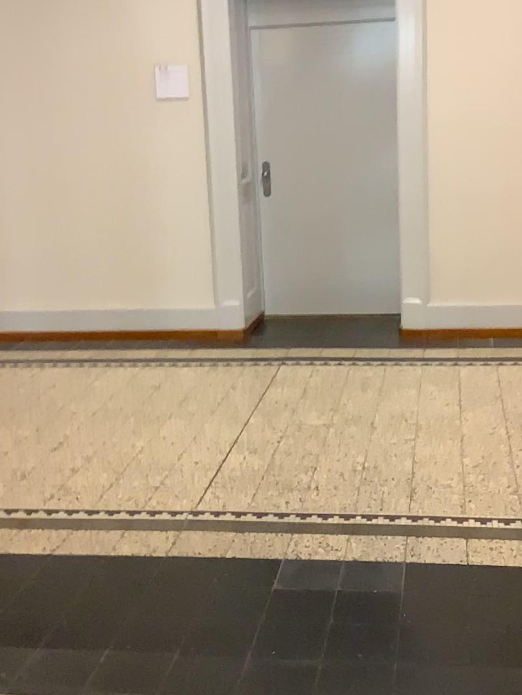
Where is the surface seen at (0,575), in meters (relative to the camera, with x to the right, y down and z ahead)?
(-0.83, 0.73, 3.36)

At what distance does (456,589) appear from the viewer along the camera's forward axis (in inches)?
123

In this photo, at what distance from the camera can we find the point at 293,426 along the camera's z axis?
4646 millimetres

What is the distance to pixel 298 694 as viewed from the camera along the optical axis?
2.62 meters

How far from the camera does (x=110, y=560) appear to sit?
345 centimetres

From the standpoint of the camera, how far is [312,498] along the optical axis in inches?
153

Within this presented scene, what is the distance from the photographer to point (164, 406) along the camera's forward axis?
5005 mm

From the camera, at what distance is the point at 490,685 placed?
261 cm

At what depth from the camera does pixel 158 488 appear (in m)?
4.04

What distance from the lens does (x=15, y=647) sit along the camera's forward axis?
9.55 ft
